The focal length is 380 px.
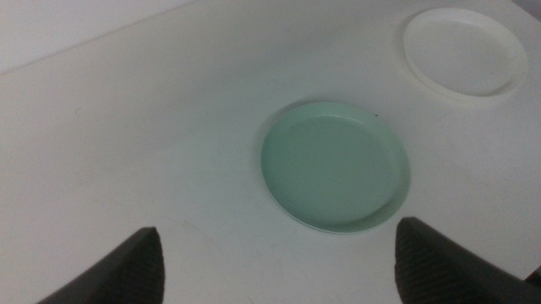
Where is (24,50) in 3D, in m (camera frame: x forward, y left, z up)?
(0.564, 0.367, 0.153)

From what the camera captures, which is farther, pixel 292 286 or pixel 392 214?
pixel 392 214

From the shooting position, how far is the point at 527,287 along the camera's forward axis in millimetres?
77

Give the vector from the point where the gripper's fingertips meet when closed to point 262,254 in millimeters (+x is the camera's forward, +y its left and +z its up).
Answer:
(314, 18, -86)

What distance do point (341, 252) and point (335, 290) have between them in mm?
43

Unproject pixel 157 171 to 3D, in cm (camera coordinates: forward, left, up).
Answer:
(48.8, 14.9, -2.3)

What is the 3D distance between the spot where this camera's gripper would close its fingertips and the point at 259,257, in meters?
0.33

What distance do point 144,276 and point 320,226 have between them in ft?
1.19

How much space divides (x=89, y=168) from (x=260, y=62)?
0.934ft

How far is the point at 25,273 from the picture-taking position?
420mm

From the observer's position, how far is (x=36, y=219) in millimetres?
452

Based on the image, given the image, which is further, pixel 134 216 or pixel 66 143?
pixel 66 143

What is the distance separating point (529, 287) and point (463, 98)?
525 millimetres

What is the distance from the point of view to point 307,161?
49.5cm

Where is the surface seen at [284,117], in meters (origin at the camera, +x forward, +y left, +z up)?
(0.518, -0.013, 0.049)

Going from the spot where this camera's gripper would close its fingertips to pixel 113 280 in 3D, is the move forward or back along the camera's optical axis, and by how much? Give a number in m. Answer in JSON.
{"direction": "back", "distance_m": 0.034}

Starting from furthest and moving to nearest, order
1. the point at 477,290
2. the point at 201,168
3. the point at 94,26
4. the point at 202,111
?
1. the point at 94,26
2. the point at 202,111
3. the point at 201,168
4. the point at 477,290

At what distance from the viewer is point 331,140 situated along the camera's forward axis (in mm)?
512

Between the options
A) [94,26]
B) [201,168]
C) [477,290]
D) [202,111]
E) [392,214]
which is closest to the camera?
[477,290]

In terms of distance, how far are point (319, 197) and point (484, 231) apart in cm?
19.5

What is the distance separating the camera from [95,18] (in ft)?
1.92

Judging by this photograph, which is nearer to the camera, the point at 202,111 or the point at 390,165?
the point at 390,165

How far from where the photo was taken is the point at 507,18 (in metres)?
0.64

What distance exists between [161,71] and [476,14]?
1.655ft

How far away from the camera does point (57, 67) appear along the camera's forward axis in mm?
578

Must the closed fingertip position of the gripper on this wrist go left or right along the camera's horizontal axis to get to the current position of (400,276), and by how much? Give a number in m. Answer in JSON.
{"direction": "right", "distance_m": 0.034}

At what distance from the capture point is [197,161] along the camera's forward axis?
19.54 inches
